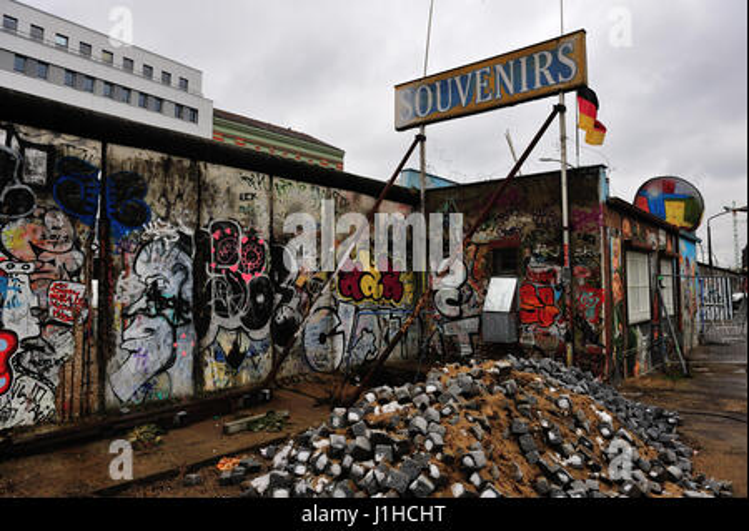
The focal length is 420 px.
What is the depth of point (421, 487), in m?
3.590
